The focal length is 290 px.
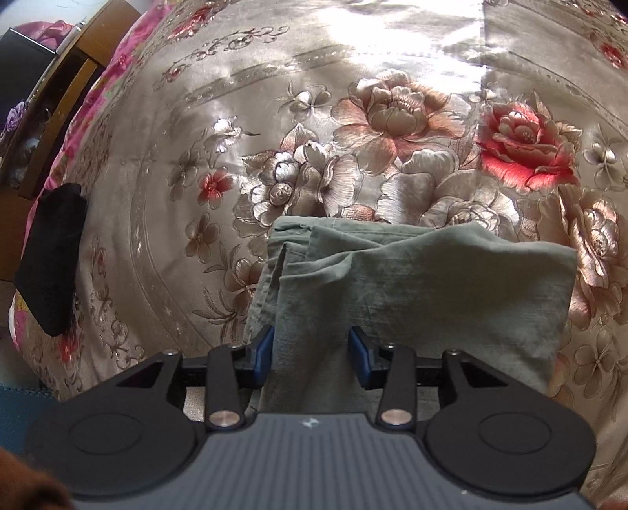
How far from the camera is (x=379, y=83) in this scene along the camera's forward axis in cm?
22.3

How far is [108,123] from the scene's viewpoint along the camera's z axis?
1.305 feet

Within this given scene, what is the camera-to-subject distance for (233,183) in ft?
0.807

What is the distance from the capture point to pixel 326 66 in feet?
0.809

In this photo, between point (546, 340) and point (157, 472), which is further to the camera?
point (546, 340)

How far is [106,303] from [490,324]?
38.8 cm

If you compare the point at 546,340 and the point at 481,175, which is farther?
the point at 481,175

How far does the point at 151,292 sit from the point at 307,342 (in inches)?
8.02

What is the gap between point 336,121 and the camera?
0.755 ft

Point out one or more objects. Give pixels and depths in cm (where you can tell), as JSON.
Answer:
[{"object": "black cloth", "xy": [51, 259]}, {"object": "pants", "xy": [412, 283], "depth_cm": 13.1}, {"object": "satin bedspread", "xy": [353, 118], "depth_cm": 22.6}]

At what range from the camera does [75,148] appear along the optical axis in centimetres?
47.0

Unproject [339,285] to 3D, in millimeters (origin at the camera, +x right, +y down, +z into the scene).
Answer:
(14, 11, 138)

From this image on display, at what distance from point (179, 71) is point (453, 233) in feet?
1.350

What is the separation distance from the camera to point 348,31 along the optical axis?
25.0cm

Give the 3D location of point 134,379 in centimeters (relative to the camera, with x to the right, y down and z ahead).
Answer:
(-4.9, 3.2, 6.6)

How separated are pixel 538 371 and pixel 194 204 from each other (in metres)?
0.298

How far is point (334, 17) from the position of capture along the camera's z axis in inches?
10.33
